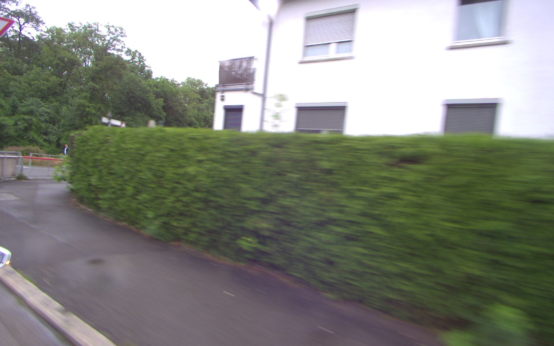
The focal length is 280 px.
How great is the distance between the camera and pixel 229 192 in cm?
412

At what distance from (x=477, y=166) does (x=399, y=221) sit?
85 centimetres

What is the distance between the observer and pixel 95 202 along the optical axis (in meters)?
6.53

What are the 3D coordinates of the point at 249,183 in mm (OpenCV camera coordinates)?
(-401, 32, 3976)

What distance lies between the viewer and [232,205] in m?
4.17

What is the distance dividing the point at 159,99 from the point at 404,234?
148 feet

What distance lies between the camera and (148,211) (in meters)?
5.24

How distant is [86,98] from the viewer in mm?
28948

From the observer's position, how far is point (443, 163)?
110 inches

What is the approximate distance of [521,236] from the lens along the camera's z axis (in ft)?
8.20

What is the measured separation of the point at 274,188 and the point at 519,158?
8.29ft

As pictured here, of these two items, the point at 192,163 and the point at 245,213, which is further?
the point at 192,163

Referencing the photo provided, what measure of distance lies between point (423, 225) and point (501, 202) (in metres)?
0.66

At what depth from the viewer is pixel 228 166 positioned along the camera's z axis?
4.16 meters

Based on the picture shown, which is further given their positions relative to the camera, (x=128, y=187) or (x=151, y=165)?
(x=128, y=187)

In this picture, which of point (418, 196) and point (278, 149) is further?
point (278, 149)

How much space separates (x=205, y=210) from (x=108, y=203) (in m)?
2.99

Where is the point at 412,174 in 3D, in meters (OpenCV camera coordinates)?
(1.39, -0.07, 2.95)

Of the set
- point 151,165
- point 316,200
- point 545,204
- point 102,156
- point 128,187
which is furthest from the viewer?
point 102,156

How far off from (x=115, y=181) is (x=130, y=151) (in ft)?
2.64

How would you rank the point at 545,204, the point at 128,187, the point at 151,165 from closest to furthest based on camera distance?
1. the point at 545,204
2. the point at 151,165
3. the point at 128,187

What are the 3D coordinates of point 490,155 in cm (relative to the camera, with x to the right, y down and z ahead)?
(196, -22, 264)

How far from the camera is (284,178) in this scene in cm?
368
